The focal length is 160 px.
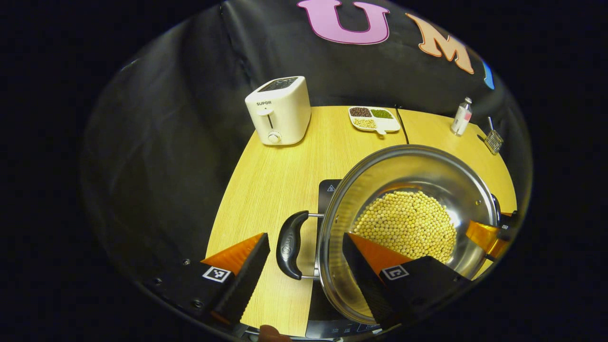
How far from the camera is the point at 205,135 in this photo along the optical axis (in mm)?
351

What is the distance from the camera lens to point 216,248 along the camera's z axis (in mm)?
224

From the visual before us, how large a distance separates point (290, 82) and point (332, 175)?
0.33 metres

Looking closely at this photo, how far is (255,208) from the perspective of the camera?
28.1 centimetres

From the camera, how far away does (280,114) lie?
1.032ft

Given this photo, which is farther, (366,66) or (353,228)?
(366,66)

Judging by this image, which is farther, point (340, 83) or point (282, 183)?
point (340, 83)

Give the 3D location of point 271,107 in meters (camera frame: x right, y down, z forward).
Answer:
(-0.070, -0.161, 0.299)

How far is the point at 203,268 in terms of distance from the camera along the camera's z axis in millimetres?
61

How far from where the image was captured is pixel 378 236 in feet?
0.57

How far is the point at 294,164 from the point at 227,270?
29.4 cm

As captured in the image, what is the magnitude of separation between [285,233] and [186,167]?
0.33 metres

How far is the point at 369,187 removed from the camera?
0.618ft

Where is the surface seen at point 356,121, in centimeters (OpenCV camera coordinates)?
(15.3, -16.9, 40.6)

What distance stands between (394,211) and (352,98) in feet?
1.70

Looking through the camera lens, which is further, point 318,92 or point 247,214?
point 318,92

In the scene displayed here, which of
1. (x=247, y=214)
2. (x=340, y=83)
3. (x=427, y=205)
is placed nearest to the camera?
(x=427, y=205)

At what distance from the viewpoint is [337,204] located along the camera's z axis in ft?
0.47

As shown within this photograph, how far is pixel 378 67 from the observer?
0.37m

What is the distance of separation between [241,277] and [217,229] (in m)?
0.24

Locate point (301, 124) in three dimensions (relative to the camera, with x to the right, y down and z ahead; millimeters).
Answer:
(-6, -141, 372)

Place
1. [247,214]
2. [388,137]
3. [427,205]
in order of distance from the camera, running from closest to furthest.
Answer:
[427,205], [247,214], [388,137]

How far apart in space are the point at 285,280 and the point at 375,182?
0.713 feet
